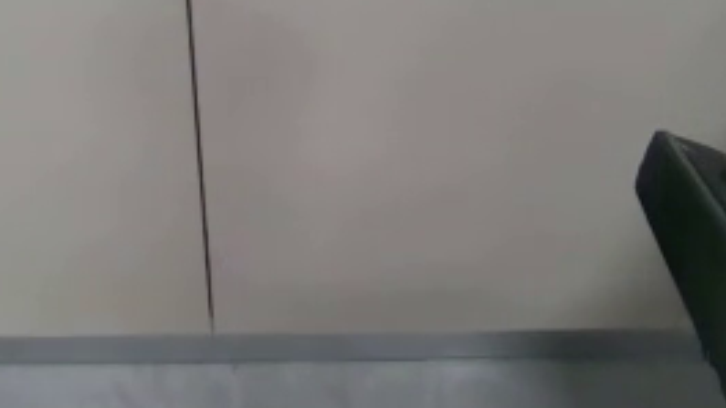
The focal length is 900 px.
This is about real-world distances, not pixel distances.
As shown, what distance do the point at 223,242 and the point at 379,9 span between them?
23.8 centimetres

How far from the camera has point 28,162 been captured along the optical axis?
62.2 centimetres

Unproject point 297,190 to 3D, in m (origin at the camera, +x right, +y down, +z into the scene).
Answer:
(-0.052, -0.011, 0.676)

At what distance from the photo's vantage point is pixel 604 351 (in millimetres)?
928

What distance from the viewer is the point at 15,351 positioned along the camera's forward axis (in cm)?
84.2

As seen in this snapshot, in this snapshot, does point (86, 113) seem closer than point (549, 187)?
Yes

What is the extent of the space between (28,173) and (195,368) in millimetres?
316

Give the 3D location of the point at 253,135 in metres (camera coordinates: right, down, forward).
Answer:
(-0.080, -0.049, 0.634)

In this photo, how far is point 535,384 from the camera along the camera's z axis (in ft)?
2.94

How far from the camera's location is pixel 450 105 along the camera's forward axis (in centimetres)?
63.7

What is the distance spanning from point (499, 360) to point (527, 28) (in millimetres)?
416

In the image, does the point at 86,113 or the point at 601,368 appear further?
the point at 601,368

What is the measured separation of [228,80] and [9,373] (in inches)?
17.34

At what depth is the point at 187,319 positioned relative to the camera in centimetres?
76.9

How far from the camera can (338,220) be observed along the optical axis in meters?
0.71

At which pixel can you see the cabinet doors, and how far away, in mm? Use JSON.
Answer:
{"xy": [206, 6], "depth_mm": 555}

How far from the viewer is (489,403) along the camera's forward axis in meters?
0.88

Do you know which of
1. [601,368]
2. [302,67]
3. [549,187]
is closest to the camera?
[302,67]
